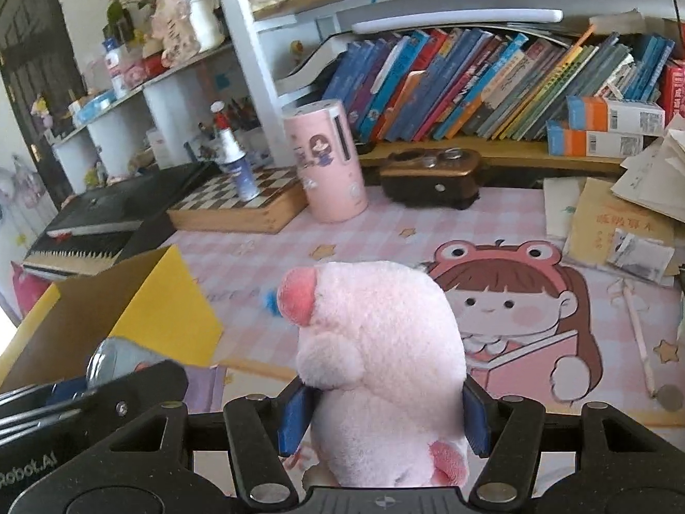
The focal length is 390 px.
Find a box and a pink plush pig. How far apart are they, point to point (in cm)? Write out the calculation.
Box: pixel (154, 302), depth ≈ 29.5 cm
Pink plush pig: pixel (381, 354), depth ≈ 11.6 cm
Gap across the image ≈ 19.8 cm
Depth gap = 29.5 - 11.6 = 17.9 cm
Straight-line distance = √(gap across the image² + depth gap²) = √(19.8² + 17.9²) = 26.7 cm
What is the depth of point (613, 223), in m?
0.386
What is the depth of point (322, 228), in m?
0.531
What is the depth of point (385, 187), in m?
0.521
